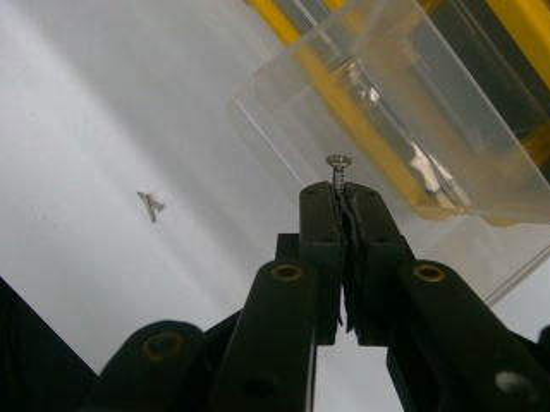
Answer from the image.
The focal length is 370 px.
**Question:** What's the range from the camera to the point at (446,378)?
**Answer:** 5.2 cm

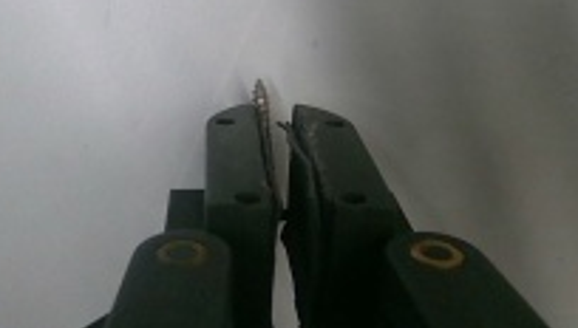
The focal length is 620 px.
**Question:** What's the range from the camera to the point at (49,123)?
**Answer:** 10.9 cm

